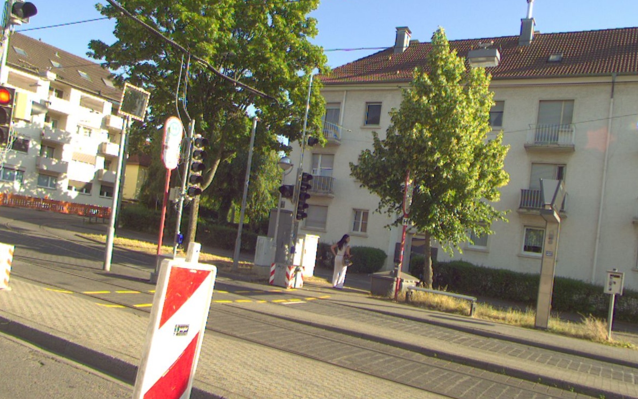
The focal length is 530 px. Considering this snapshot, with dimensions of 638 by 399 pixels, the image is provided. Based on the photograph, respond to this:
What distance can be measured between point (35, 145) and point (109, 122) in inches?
311

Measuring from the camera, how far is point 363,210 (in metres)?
29.2

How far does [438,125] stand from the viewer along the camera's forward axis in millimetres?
14679

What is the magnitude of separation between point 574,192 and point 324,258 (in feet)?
38.6

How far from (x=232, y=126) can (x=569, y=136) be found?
1558cm

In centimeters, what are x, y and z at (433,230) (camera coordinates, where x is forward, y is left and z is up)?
(1557, -336, -90)

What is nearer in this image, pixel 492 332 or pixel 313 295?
pixel 492 332

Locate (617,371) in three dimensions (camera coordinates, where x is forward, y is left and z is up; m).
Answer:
(9.55, -5.40, -3.00)

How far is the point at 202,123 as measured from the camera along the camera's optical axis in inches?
751

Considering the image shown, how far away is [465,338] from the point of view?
10.8 m

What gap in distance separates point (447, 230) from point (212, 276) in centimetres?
703

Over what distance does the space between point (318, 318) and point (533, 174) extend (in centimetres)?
1877

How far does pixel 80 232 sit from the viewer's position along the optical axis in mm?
26910

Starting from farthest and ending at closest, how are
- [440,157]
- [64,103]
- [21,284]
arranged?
[64,103], [440,157], [21,284]

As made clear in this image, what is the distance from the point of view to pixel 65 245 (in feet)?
61.1

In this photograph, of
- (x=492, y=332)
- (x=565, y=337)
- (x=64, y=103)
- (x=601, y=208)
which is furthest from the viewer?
(x=64, y=103)

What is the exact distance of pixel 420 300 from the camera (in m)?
14.8

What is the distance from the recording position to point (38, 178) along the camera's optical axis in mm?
49871

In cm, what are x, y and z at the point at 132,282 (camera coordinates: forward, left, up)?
(1158, 415, -177)

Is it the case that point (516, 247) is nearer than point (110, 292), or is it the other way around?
point (110, 292)

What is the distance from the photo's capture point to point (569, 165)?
80.3 ft

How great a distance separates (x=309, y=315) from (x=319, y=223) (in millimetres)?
20457

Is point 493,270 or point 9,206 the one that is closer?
point 493,270
